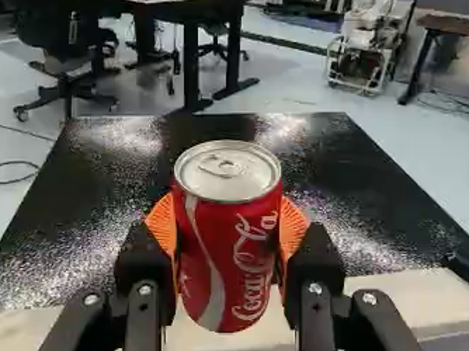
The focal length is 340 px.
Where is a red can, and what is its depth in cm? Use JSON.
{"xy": [225, 186], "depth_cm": 16.6}
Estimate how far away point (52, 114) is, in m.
2.288
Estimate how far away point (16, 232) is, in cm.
32.8
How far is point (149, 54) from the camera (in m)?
3.438
